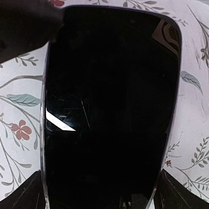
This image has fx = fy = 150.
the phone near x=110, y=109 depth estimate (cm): 9
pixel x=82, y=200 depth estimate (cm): 10
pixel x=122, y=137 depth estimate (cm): 9
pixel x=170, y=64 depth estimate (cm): 9
